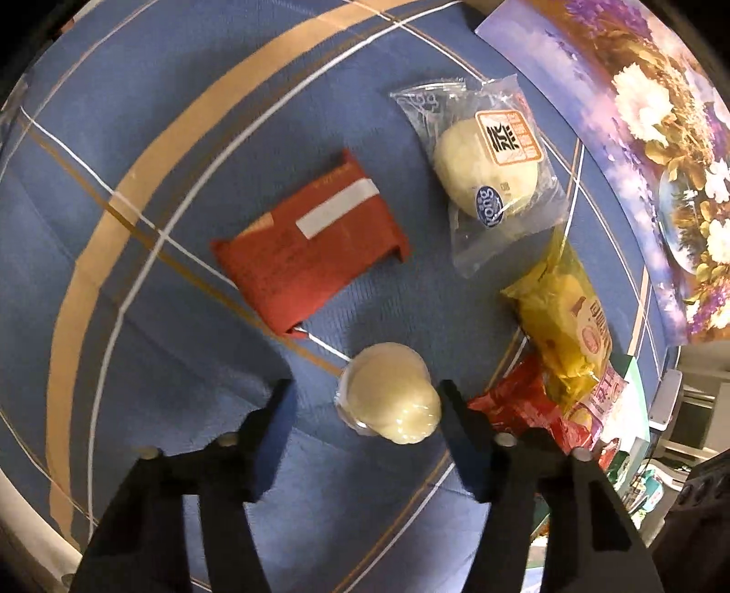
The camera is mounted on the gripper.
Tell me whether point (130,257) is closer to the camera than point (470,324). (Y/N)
Y.
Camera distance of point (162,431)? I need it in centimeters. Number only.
10.5
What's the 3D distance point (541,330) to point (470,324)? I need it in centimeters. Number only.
4.3
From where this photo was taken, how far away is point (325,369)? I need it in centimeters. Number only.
12.6
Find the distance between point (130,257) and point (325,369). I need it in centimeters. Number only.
11.2
